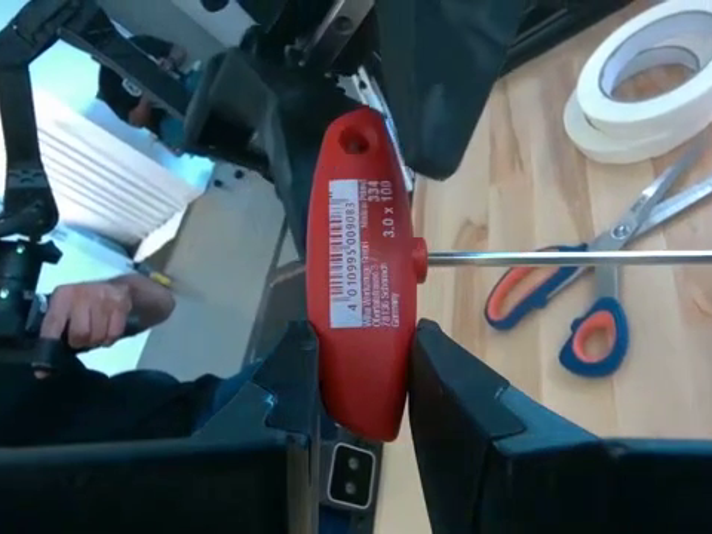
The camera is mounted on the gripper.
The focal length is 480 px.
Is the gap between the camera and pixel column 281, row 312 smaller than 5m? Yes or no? Yes.
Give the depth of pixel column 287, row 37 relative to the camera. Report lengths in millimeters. Depth: 167mm.
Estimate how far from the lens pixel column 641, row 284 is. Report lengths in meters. Looks like 0.323m.
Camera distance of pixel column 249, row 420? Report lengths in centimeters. I'd estimate 6.4cm.
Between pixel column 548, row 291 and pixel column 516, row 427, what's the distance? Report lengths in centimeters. I'd say 32.2cm.
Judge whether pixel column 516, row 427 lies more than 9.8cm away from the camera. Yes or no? No.
